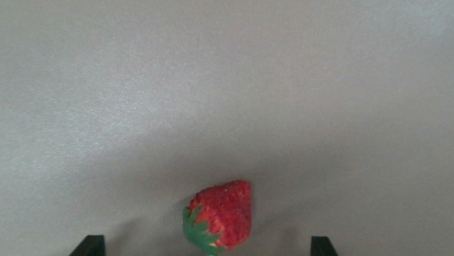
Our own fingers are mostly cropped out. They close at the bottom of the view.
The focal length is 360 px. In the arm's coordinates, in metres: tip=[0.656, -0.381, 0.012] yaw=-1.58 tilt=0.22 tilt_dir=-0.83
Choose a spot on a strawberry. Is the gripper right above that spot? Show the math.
Strawberry: at (219, 214)
Spot straight below the gripper: (206, 238)
Offset right in the image ≈ 0.006 m
Offset up in the image ≈ 0.012 m
Image right, in the arm's axes = (cos(yaw), sin(yaw)) = (cos(-1.58), sin(-1.58)) = (-0.009, -1.000)
Image up, in the arm's axes = (-sin(yaw), cos(yaw)) = (1.000, -0.009)
Move = offset right * image right + offset up * image up = 0.006 * (-0.009, -1.000) + 0.012 * (1.000, -0.009) = (0.012, -0.006) m
New position = tip + move = (0.656, -0.381) + (0.012, -0.006) = (0.668, -0.387) m
Length of the move = sqrt(0.012^2 + (-0.006)^2) = 0.013 m
Lined up (within 0.02 m)? 0.013 < 0.02, so yes
